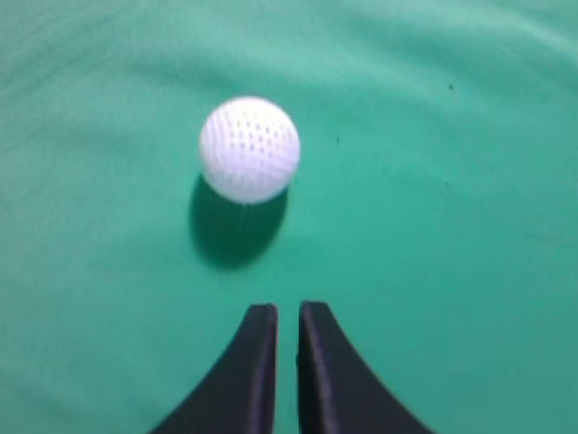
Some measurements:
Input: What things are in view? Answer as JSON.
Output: ["white dimpled ball", "green surface", "dark gripper fingers"]
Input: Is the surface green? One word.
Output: Yes
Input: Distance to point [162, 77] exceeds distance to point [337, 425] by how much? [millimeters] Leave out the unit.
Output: 158
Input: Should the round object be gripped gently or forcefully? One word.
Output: Gently
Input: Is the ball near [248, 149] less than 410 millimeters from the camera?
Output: yes
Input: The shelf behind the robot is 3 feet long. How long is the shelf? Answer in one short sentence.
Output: The shelf is 3 feet long.
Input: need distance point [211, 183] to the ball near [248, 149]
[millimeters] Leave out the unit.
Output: 22
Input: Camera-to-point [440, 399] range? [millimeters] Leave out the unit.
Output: 225
